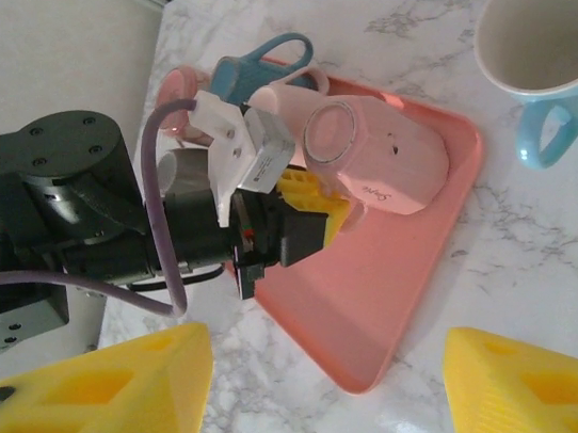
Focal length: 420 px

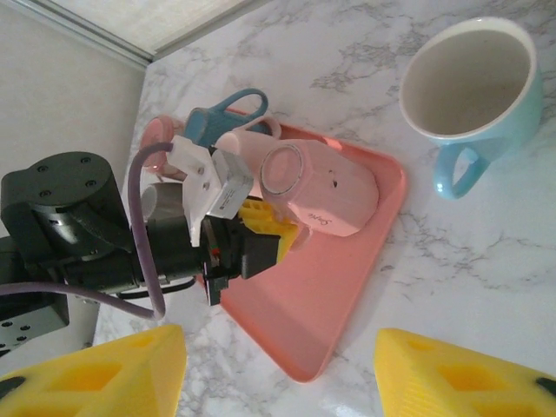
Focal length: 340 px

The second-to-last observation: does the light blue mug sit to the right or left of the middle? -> right
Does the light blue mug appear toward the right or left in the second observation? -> right
